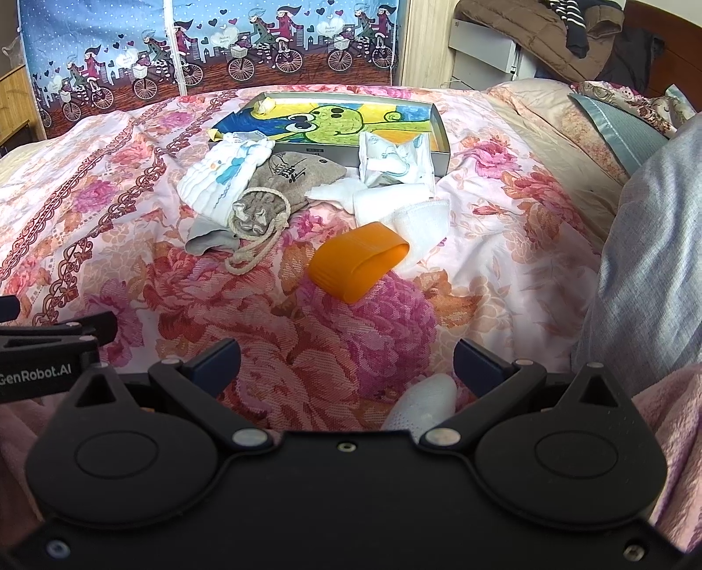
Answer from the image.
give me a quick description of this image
A gripper is held over a bed with a pink floral cover, where an orange band-like item, a drawstring bag, some white items and a shallow box with a cartoon picture are laid out.
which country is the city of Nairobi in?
Nairobi is in Kenya.
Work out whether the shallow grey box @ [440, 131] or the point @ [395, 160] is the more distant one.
The shallow grey box
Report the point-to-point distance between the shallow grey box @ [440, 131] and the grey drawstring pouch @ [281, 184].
30.5cm
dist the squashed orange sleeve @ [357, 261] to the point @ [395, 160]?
18.1cm
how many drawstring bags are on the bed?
just one
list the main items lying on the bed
orange band, grey drawstring bag, white packs and cloths, shallow box
